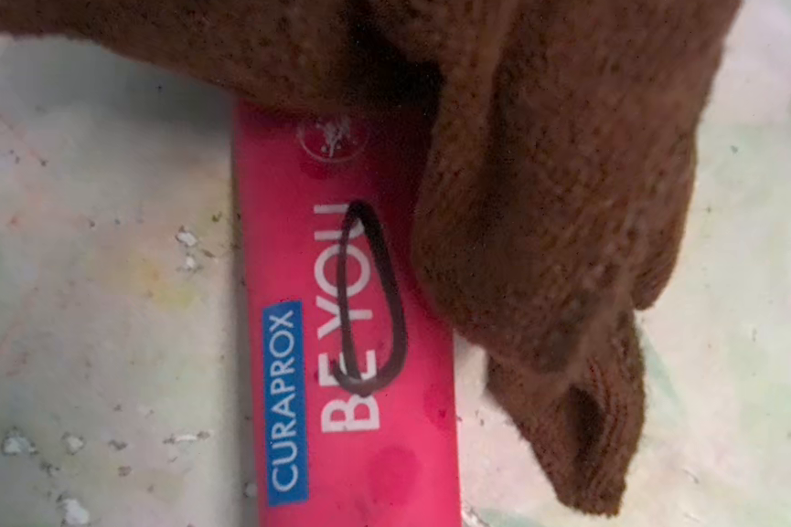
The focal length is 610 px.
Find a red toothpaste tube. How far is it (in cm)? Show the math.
Location: (352, 349)
Opposite edges: (258, 492), (458, 478)
Size in pixels = √((458 − 258)² + (492 − 478)²) = 200 px
Physical size ≈ 3.0 cm
Depth = focal length × physical size ÷ size in pixels = 610 × 3.0 ÷ 200 = 9.2 cm
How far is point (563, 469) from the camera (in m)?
0.12
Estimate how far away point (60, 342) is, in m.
0.11
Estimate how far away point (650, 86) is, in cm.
6.6
